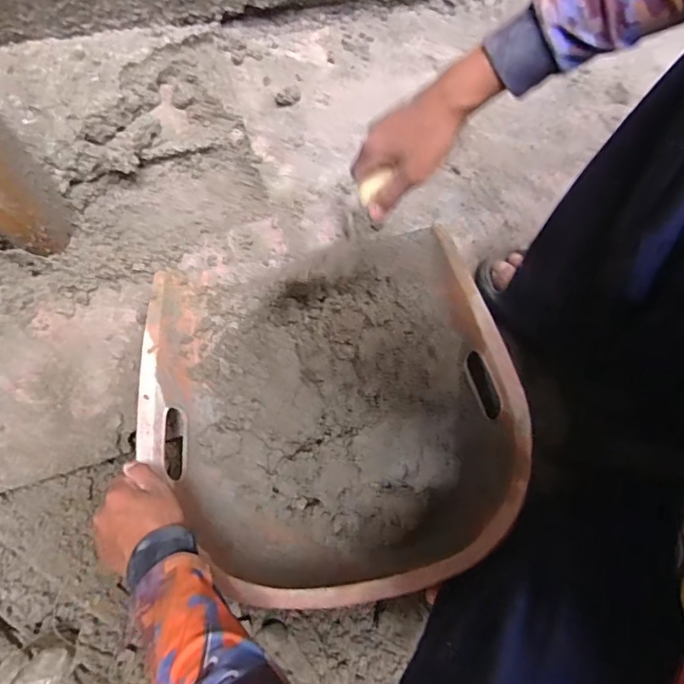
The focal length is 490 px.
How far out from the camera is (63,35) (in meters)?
0.675

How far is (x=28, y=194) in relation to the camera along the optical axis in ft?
1.892

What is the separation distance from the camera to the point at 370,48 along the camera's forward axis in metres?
0.754

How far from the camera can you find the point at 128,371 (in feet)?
2.060

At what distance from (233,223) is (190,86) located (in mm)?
213

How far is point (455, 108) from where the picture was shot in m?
0.402

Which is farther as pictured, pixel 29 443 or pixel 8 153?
pixel 29 443

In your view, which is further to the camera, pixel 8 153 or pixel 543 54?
pixel 8 153

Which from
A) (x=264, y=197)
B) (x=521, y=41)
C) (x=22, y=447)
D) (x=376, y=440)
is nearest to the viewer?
(x=521, y=41)

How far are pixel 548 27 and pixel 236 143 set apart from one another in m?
0.472

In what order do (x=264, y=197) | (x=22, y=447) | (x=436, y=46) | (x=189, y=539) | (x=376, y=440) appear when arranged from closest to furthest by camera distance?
(x=189, y=539), (x=376, y=440), (x=22, y=447), (x=264, y=197), (x=436, y=46)

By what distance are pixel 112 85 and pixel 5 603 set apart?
682 millimetres

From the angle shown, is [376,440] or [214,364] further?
[214,364]

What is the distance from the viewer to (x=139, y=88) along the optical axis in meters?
0.688

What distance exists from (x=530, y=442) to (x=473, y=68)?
1.164 feet

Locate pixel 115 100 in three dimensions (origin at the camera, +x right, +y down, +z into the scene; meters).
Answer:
(-0.303, -0.323, 0.660)

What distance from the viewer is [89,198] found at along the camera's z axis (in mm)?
678

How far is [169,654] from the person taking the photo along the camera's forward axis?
340 mm

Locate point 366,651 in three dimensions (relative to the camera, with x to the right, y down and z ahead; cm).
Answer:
(2.9, 36.6, 58.5)

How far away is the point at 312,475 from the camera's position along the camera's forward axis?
1.802ft

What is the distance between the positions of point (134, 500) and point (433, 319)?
0.390m

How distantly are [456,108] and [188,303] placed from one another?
390 millimetres

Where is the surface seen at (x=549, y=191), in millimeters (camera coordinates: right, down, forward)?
(306, -222, 730)
